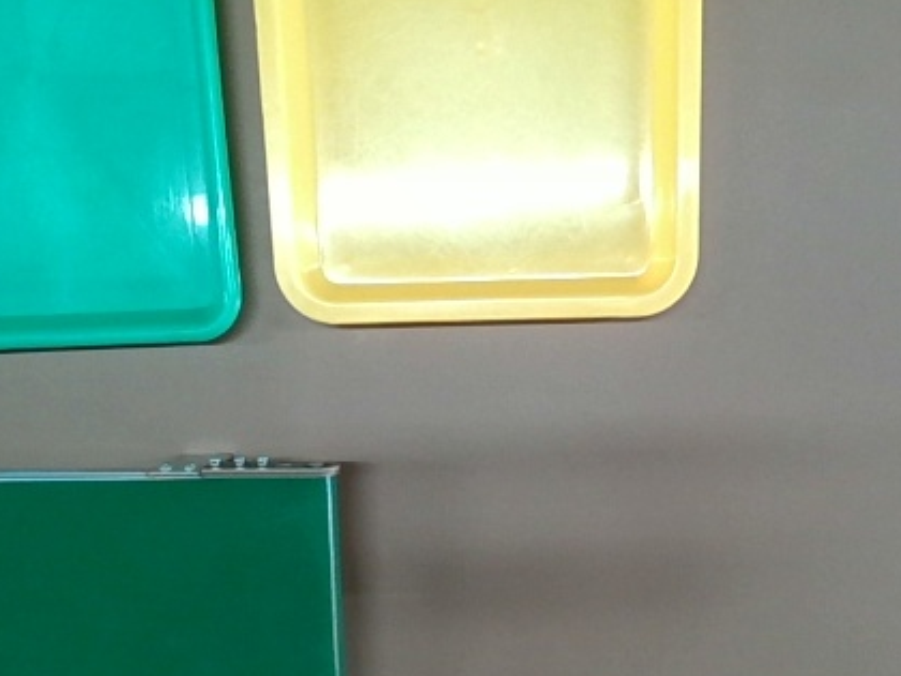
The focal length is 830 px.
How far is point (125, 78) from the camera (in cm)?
52.1
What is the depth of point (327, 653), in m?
0.524
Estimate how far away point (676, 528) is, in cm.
57.4
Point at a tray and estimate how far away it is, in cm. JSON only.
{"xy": [483, 108], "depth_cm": 52.3}
